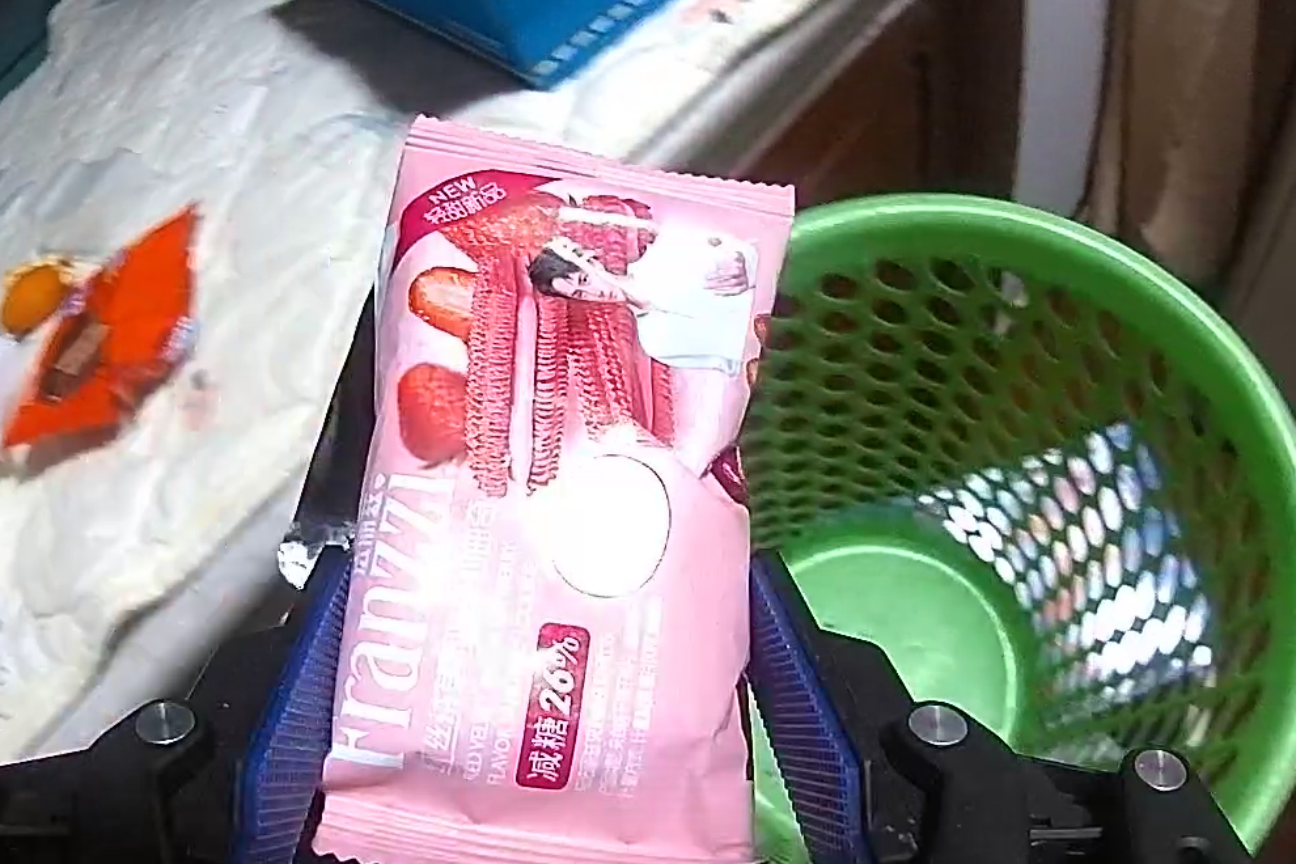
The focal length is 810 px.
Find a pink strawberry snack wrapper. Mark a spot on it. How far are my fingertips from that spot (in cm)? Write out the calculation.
Where the fingertips would meet: at (554, 582), depth ≈ 12.9 cm
Pink strawberry snack wrapper: at (568, 537), depth ≈ 10.7 cm
Forward = object depth − fingertip depth = 10.7 − 12.9 = -2.2 cm
Right of the fingertips ≈ 0.2 cm
Down from the fingertips ≈ -1.3 cm
Total distance = √(forward² + right² + down²) = √((-2.2)² + 0.2² + (-1.3)²) = 2.6 cm
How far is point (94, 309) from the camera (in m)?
0.297
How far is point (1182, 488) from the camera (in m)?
0.237
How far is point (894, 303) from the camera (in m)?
0.297
